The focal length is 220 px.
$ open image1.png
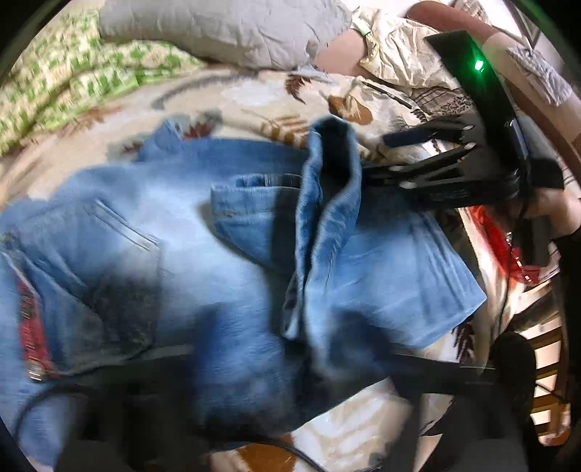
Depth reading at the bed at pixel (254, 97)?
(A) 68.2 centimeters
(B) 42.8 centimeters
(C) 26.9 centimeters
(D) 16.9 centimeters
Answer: (C) 26.9 centimeters
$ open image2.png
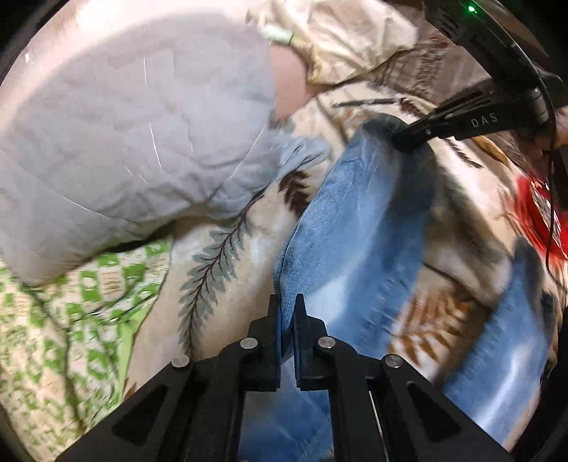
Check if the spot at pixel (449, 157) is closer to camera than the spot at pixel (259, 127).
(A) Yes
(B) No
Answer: (B) No
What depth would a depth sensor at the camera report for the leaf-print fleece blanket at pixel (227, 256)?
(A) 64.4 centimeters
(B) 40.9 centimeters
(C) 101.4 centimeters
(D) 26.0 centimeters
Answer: (D) 26.0 centimeters
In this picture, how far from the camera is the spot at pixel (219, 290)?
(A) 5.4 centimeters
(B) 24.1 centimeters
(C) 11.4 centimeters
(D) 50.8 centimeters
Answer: (B) 24.1 centimeters
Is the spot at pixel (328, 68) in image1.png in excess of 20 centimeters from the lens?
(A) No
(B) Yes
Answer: (B) Yes
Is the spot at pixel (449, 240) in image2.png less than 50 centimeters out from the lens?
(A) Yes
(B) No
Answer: (A) Yes
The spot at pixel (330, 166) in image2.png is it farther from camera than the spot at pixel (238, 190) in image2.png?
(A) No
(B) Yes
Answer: (B) Yes
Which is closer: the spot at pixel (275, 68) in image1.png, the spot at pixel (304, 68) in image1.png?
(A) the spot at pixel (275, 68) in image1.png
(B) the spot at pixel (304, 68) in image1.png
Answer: (A) the spot at pixel (275, 68) in image1.png
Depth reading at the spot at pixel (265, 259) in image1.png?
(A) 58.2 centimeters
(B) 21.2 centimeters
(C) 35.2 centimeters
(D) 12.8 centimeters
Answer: (D) 12.8 centimeters
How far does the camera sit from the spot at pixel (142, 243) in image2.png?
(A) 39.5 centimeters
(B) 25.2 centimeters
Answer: (B) 25.2 centimeters
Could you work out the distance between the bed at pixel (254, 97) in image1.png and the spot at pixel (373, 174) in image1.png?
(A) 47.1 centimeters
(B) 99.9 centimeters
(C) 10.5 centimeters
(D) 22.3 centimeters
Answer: (D) 22.3 centimeters
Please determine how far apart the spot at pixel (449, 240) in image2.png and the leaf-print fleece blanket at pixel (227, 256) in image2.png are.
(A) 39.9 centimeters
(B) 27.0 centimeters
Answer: (B) 27.0 centimeters
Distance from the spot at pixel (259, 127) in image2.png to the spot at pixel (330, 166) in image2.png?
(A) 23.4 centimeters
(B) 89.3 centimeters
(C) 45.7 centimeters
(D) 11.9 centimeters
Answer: (D) 11.9 centimeters
